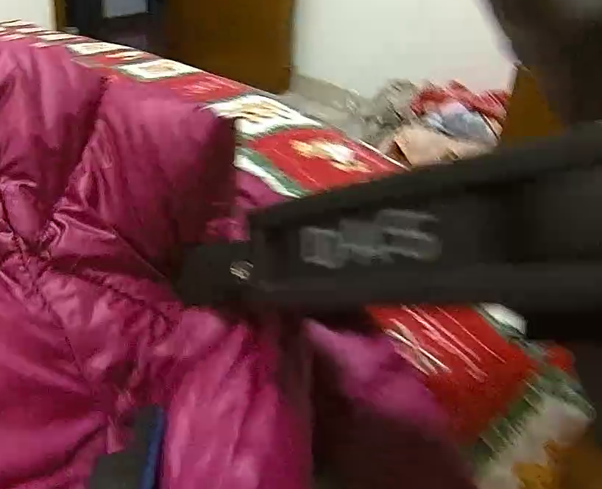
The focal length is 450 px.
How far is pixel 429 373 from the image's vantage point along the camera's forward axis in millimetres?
169

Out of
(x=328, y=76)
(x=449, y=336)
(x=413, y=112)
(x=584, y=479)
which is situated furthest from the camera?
(x=328, y=76)

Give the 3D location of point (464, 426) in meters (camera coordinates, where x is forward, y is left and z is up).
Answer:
(0.151, -0.063, -0.064)

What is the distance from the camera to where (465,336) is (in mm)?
187

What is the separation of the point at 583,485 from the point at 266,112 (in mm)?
334

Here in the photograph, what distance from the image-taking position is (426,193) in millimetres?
68

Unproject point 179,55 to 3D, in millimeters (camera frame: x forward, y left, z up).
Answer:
(2476, 670, 1142)

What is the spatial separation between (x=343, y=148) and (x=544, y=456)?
239mm

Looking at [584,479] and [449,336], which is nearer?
[584,479]

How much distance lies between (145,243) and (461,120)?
138.3 centimetres

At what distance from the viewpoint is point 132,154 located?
0.144 meters

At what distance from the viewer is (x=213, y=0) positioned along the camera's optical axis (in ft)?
6.898

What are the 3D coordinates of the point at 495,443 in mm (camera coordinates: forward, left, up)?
(146, -75, -69)

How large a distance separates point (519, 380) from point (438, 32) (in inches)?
64.94

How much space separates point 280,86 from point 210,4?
24.46 inches

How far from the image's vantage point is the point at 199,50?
7.721 feet

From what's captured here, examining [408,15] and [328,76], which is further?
[328,76]

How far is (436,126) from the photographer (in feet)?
4.591

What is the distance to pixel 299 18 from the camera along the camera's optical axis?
1924 millimetres

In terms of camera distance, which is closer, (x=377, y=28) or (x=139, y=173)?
(x=139, y=173)

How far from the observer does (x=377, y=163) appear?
1.014 ft

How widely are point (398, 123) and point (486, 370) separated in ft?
4.968

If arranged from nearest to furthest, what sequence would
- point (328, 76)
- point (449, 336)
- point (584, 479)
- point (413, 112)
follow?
point (584, 479) < point (449, 336) < point (413, 112) < point (328, 76)
